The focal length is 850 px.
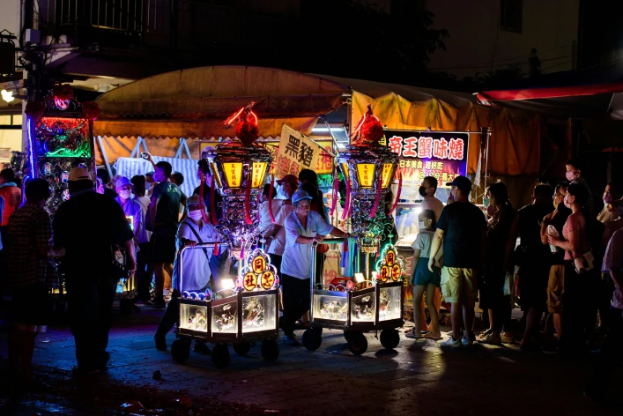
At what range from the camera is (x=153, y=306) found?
13374 millimetres

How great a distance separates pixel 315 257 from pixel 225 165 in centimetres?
229

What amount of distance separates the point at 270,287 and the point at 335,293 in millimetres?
986

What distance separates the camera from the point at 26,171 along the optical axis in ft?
45.8

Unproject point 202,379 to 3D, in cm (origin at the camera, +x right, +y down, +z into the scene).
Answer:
(-108, 170, 838)

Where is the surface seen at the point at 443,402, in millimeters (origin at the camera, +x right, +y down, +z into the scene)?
(1167, 1716, 7460)

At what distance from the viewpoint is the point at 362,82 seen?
14.1m

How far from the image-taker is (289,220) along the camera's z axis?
33.1ft

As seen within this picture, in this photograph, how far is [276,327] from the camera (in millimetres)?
9429

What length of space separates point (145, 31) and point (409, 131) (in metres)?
8.05

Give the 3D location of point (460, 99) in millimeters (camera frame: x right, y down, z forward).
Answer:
(2607, -1906, 14824)

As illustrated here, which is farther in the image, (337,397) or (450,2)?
(450,2)

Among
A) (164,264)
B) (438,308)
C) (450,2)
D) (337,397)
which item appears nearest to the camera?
(337,397)

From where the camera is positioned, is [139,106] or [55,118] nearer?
[55,118]

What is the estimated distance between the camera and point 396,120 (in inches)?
530

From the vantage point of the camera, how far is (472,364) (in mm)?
9279

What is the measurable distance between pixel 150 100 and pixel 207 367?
260 inches

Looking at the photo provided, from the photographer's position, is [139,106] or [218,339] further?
[139,106]

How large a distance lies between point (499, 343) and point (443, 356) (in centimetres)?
122

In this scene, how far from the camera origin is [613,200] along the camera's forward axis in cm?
1182

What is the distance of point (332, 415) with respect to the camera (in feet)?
23.0

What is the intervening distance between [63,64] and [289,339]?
33.2ft

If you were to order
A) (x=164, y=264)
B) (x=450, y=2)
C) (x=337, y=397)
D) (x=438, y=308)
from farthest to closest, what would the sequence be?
(x=450, y=2) > (x=164, y=264) > (x=438, y=308) > (x=337, y=397)
